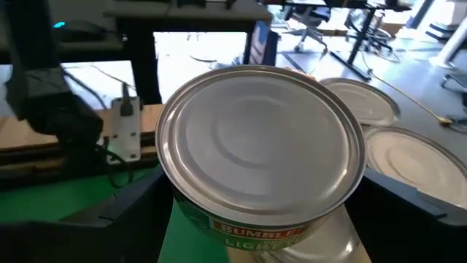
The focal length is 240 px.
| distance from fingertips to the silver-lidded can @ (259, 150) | 2.3 centimeters |
